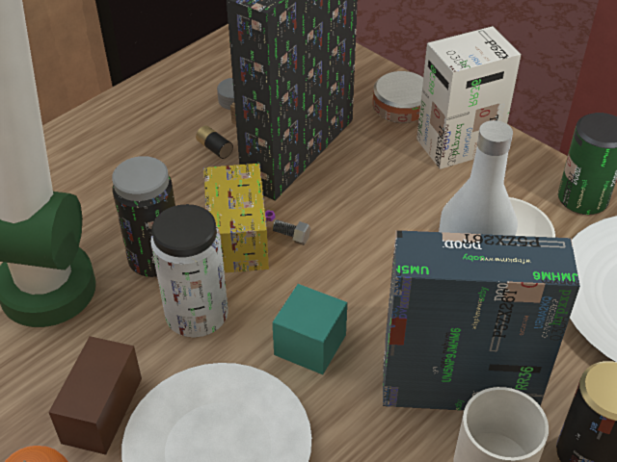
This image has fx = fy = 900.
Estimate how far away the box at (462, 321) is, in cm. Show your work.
True size ≈ 16.7 cm
Endpoints: (388, 318), (566, 326)
Size in the image = √((566 - 388)² + (326 - 318)²) = 178 px
Distance from the camera = focal length · true size / size in the image = 900 · 16.7 / 178 = 84.4 cm
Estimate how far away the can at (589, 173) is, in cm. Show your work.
True size ≈ 13.0 cm
Endpoints: (579, 212), (606, 114)
Size in the image = √((606 - 579)² + (212 - 114)²) = 102 px
Distance from the camera = focal length · true size / size in the image = 900 · 13.0 / 102 = 114.7 cm
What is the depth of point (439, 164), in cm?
122.4
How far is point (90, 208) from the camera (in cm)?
117.7
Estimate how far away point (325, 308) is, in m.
0.982
